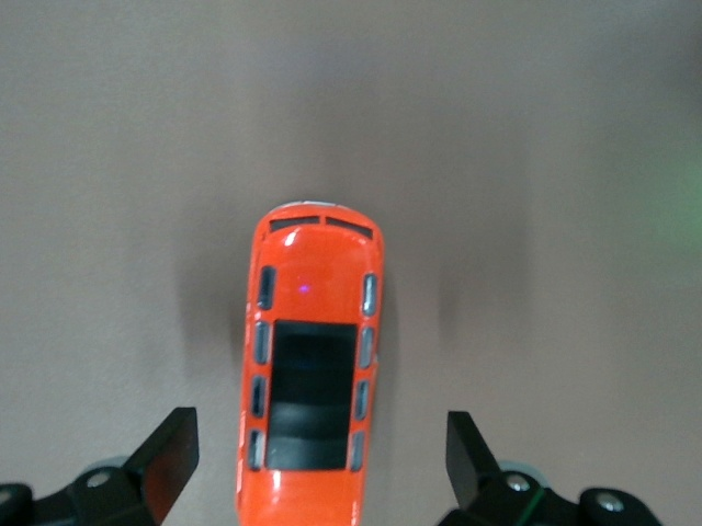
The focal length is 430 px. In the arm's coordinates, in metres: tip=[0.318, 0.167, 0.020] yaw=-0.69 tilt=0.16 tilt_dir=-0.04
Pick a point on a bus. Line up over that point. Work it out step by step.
Bus: pixel (312, 377)
Spot straight below the gripper: (325, 419)
Error right in the picture ~ -0.005 m
Error up in the picture ~ 0.017 m
Picture right, in the arm's axes = (cos(yaw), sin(yaw)) = (cos(-0.69), sin(-0.69)) = (0.771, -0.637)
Picture up, in the arm's axes = (-sin(yaw), cos(yaw)) = (0.637, 0.771)
Move = error right * picture right + error up * picture up = -0.005 * (0.771, -0.637) + 0.017 * (0.637, 0.771) = (0.007, 0.016) m
Goal = tip + move = (0.318, 0.167) + (0.007, 0.016) = (0.325, 0.183) m
Length of the move = sqrt(0.007**2 + 0.016**2) = 0.017 m
Lined up already (within 0.02 m)? 0.017 < 0.02, so yes
